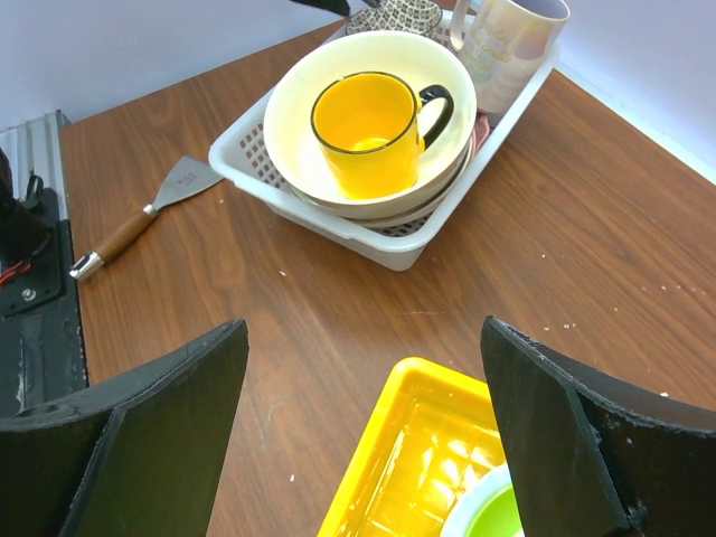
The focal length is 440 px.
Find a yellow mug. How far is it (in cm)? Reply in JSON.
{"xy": [364, 116], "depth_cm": 40.9}
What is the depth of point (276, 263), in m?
0.501
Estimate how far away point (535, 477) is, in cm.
10.1
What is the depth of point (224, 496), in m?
0.375
